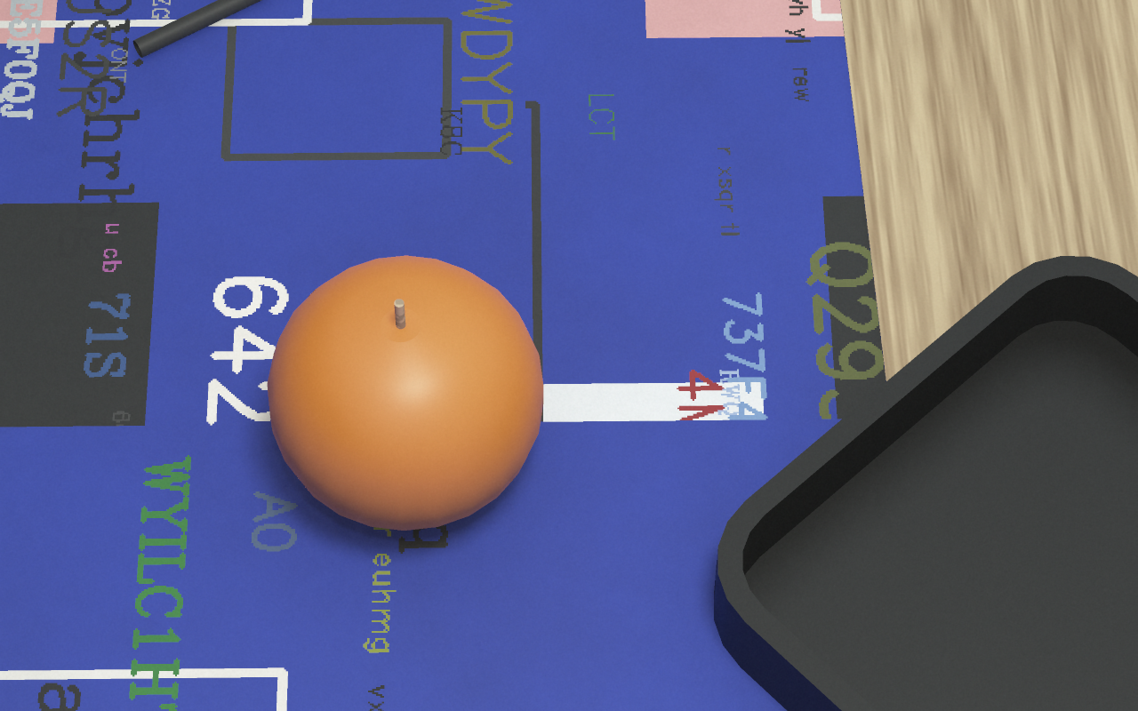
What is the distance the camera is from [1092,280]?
88.0 cm

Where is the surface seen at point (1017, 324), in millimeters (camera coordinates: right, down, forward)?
(122, -8, 889)

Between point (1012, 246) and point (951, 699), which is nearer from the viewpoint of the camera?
point (951, 699)

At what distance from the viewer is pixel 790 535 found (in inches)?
33.97

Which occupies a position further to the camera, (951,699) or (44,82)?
(44,82)

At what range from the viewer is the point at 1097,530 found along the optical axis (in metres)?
0.864

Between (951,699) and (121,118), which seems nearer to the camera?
(951,699)

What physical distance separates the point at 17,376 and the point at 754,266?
8.08 inches

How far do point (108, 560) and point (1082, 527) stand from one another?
0.842 ft

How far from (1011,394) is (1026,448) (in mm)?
17

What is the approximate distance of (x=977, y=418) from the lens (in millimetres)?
882

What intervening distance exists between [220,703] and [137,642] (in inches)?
1.13

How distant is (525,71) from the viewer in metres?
0.948

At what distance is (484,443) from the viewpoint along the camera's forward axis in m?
0.826

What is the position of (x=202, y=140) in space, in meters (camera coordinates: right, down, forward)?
(-0.105, -0.061, 0.934)

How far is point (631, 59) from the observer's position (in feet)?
3.117

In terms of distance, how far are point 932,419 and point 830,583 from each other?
0.058 metres

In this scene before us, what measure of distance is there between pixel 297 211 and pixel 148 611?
131mm

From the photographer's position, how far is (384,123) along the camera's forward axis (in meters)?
0.938

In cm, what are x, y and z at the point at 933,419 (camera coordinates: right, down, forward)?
(9.8, 1.7, 88.2)

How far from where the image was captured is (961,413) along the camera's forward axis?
883 millimetres
